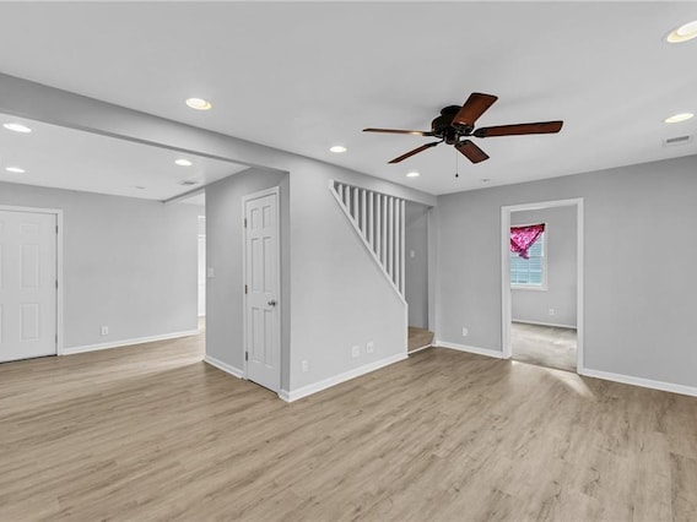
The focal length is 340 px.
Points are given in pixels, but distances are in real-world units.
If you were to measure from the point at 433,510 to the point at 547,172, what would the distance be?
12.9 feet

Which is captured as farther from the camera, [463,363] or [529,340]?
[529,340]

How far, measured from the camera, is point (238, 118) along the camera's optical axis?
2.57 meters

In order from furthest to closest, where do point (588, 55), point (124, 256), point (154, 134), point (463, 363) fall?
point (124, 256) > point (463, 363) > point (154, 134) > point (588, 55)

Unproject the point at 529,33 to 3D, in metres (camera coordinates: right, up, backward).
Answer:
(0.87, 1.10, -1.64)

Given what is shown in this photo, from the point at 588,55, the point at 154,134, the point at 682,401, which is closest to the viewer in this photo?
the point at 588,55

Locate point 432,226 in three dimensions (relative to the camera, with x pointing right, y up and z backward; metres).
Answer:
(1.39, 0.58, -5.61)

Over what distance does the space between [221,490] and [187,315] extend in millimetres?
4769

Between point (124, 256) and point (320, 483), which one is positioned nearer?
point (320, 483)

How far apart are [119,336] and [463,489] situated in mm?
5606

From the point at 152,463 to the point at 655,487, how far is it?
10.8 feet

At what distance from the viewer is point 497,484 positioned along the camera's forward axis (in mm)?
2139

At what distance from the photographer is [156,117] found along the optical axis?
249cm

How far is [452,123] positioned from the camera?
2.17 m

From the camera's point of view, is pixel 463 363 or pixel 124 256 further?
pixel 124 256

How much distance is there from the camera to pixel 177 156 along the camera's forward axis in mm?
3422

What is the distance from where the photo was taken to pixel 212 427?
2.83 meters

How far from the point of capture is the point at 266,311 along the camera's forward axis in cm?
367

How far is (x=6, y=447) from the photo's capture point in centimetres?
249

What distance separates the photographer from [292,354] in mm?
3390

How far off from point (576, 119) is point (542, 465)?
257cm

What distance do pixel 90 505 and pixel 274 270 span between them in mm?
2230

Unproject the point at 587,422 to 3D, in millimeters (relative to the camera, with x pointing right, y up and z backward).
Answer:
(2090, -1414, -2975)
